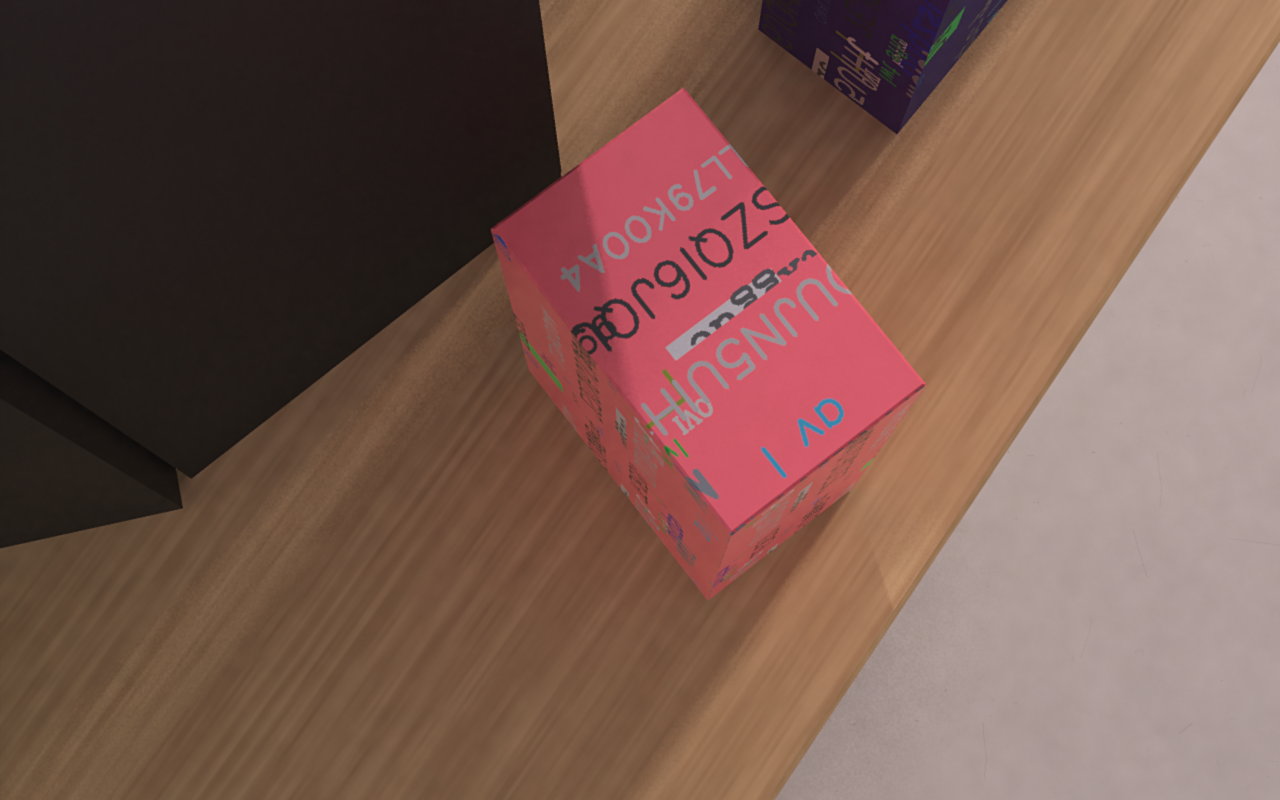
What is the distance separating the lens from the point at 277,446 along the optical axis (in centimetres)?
63.5

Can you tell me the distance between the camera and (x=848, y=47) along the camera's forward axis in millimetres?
621

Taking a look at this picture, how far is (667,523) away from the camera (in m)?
0.573

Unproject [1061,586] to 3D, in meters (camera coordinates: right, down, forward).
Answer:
(0.335, 0.148, 1.526)

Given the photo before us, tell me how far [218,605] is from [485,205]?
6.17 inches

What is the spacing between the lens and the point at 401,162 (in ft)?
1.719

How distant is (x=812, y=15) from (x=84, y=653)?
1.027 feet

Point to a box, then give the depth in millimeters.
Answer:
(699, 342), 469 millimeters

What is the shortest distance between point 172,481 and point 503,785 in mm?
145

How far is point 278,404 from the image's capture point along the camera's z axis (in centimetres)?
63.1

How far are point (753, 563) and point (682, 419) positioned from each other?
16.2 centimetres

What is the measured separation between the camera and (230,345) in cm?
55.1

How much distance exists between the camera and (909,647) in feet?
4.977

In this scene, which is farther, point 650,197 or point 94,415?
point 94,415

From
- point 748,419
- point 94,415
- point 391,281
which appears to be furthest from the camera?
point 391,281

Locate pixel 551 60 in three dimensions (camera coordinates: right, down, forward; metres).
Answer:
(-0.030, -0.117, 0.661)

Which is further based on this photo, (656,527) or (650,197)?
(656,527)

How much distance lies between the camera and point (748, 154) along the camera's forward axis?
65.4 cm
